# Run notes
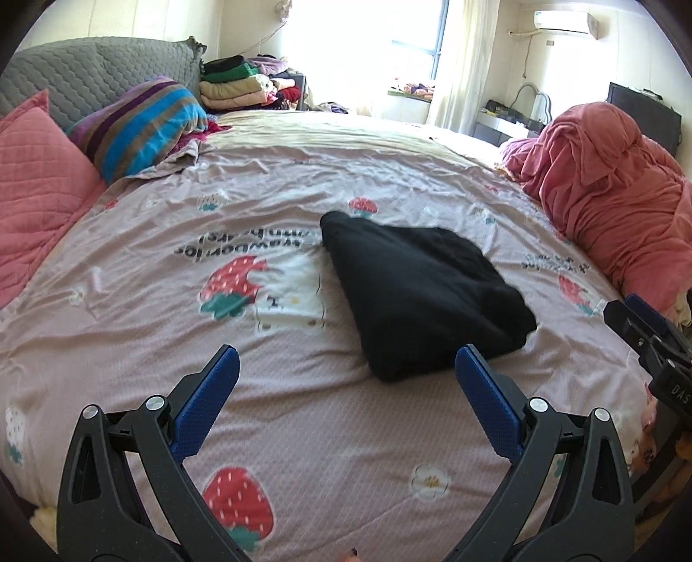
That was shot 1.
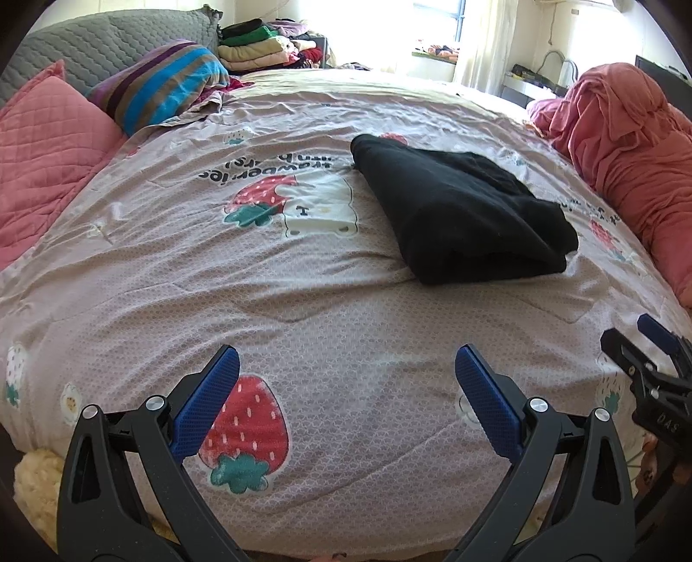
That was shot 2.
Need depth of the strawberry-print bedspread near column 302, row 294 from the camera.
Close to 192 mm.
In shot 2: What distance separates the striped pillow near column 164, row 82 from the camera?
475 mm.
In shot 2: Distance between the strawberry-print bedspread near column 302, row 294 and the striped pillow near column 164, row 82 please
About 801 mm.
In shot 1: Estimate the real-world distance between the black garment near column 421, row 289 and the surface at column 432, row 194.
431 mm or so.
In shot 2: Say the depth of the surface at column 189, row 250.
It's about 220 mm away.
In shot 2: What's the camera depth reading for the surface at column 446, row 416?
Approximately 140 mm.
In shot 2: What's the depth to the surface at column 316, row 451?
It's roughly 122 mm from the lens.
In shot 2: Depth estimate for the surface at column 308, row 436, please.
Depth: 128 mm.
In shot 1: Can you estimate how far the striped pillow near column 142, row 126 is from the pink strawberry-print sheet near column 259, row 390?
About 792 mm apart.
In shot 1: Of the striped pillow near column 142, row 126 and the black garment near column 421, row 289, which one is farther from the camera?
The striped pillow is further.
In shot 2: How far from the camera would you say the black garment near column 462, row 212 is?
The camera is 181 mm from the black garment near column 462, row 212.
